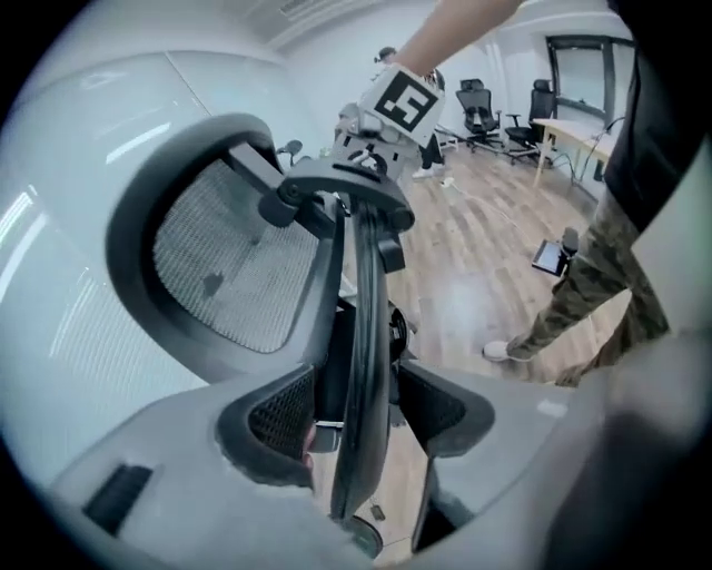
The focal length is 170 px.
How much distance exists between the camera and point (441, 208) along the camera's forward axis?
5.158 ft

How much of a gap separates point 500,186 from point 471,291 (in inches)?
57.19

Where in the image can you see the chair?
(362, 334)

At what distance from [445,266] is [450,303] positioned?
0.31 m

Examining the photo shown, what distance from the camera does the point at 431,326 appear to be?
1023 mm

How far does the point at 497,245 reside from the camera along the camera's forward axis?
108.9 centimetres

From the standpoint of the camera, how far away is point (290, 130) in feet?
4.58

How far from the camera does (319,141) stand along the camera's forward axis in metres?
1.98

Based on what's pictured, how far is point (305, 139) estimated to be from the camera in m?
1.65

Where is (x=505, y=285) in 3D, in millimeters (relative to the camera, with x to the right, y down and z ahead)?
(1012, 27, 920)

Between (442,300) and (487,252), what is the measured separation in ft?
1.83

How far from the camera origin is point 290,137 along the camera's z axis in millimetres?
1394

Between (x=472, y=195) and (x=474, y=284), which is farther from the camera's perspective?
(x=472, y=195)

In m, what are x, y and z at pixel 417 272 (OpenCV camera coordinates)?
(0.489, -0.075, 1.291)

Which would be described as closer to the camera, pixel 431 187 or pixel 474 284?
pixel 474 284

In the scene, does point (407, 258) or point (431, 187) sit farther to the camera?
point (431, 187)

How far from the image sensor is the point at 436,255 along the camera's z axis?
1.29 meters

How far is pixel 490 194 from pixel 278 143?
2184mm
